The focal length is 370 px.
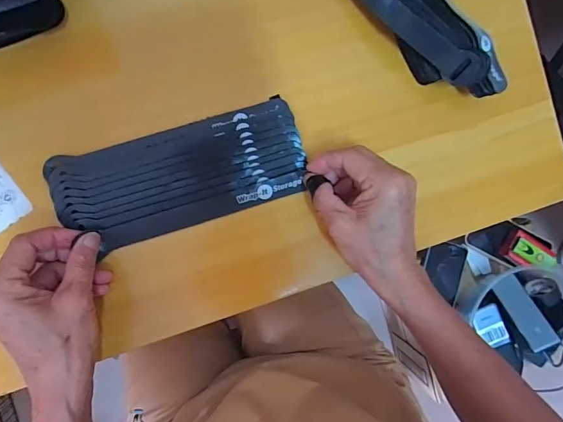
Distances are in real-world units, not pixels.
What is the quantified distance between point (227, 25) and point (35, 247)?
0.745 feet

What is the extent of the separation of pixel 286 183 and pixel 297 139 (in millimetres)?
38

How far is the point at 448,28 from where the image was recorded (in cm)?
30.1

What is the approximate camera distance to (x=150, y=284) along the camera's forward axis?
309 millimetres

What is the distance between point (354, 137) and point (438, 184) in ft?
0.30

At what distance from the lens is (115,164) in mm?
303

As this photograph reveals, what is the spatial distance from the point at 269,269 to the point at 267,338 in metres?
0.14

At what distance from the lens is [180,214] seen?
0.31 m

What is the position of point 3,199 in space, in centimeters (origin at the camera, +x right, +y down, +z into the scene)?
(-22.1, -0.9, 29.4)

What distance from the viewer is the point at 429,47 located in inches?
11.97

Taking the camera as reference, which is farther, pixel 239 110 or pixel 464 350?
pixel 239 110

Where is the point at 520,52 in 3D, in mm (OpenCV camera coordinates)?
(218, -144, 343)

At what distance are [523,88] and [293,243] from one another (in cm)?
25.4

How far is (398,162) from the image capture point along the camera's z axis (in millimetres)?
336

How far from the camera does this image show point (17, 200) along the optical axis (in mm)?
296

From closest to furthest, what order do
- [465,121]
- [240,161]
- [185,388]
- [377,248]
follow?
[377,248] → [240,161] → [465,121] → [185,388]

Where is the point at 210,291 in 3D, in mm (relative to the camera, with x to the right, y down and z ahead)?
(-60, 68, 317)

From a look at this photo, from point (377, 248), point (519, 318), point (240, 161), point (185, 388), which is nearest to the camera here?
point (377, 248)

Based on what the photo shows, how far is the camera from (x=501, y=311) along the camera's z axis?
0.64 metres

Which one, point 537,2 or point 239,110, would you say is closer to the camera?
point 239,110

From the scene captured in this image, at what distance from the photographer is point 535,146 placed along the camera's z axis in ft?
1.15

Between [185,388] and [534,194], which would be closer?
[534,194]

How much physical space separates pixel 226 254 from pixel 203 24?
0.19m
